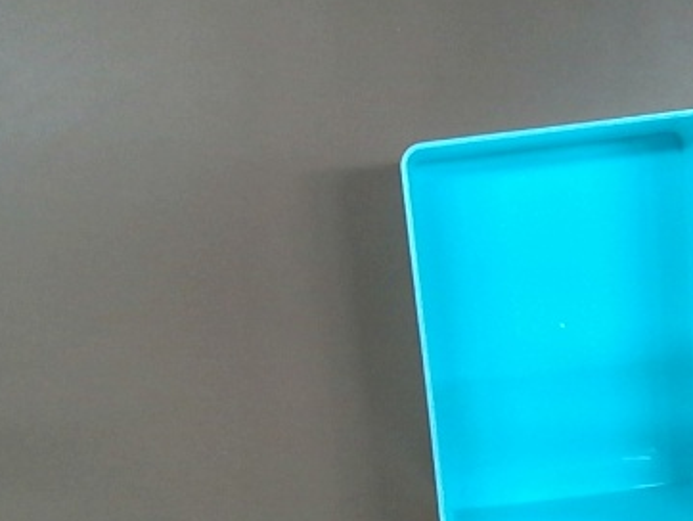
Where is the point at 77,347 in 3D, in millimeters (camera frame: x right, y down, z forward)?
(-225, 73, 620)

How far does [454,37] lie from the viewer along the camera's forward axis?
58.5cm

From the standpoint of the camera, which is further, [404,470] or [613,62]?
[404,470]

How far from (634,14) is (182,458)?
51.6 centimetres

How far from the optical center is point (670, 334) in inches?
23.91

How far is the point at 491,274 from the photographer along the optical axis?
0.605m

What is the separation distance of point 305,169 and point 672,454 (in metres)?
0.393

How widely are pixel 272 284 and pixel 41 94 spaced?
238mm

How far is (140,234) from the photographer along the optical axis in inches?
23.92

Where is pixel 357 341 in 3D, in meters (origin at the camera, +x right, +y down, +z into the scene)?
(0.009, 0.068, 0.614)

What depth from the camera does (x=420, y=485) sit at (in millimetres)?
627

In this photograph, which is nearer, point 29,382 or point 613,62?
point 613,62

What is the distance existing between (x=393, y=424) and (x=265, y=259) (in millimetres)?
175

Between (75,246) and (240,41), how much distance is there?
0.213 metres

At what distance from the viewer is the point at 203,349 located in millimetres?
617

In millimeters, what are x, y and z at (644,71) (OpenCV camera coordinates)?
(235, -149, 585)

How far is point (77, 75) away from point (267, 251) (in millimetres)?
204

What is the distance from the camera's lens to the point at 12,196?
60.6cm

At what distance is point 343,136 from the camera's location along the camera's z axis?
1.953ft

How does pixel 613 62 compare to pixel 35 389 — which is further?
pixel 35 389

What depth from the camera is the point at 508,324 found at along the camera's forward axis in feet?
1.999
